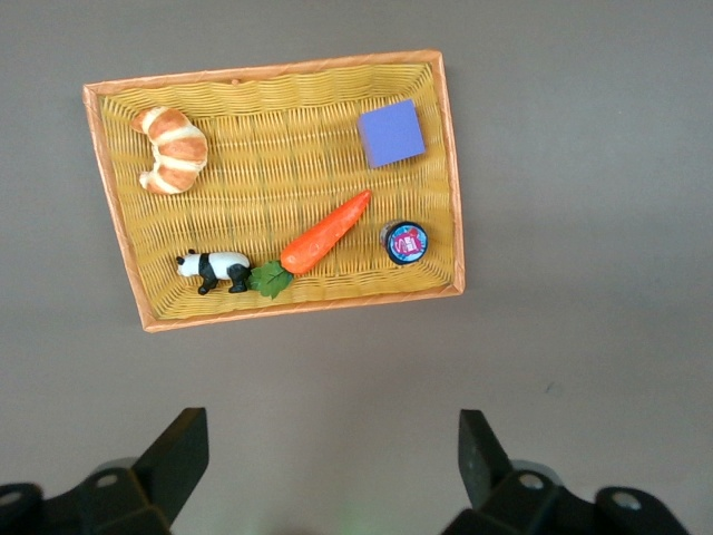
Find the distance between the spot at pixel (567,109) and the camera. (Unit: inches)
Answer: The spot at pixel (567,109) appears at a camera distance of 22.0 inches.
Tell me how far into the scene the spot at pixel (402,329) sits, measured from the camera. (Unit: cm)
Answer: From the lens, the spot at pixel (402,329) is about 59.6 centimetres away.
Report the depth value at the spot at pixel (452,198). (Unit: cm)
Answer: The spot at pixel (452,198) is at a depth of 50.9 centimetres.
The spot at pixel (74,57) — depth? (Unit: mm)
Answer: From the lens, the spot at pixel (74,57) is about 509 millimetres away.
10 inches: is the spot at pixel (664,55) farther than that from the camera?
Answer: yes
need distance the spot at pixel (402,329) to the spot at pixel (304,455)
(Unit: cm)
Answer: The straight-line distance between the spot at pixel (402,329) and the spot at pixel (304,455) is 23.0 centimetres.
